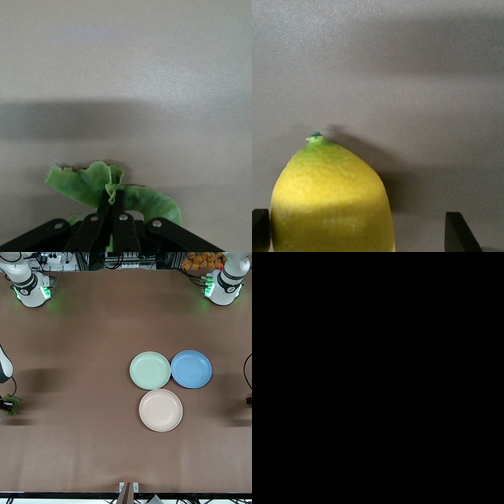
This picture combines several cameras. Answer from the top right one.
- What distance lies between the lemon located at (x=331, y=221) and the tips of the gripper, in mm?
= 38
